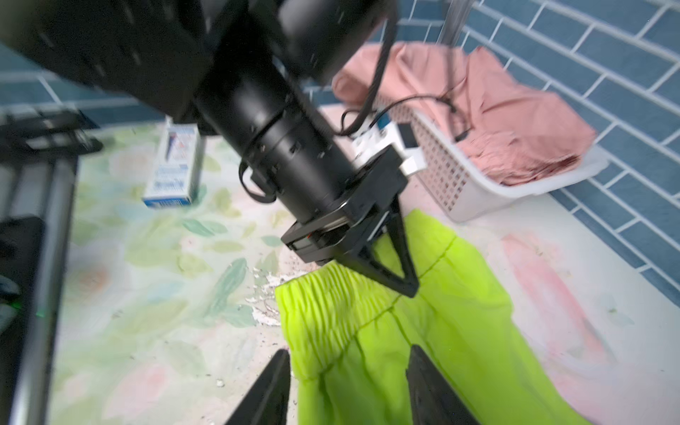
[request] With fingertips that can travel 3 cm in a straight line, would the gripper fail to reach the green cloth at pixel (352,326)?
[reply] yes
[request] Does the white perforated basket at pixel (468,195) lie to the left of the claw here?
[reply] no
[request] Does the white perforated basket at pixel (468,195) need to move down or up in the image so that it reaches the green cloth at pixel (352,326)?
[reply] down
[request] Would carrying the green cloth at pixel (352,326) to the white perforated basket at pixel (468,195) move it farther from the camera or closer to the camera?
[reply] farther
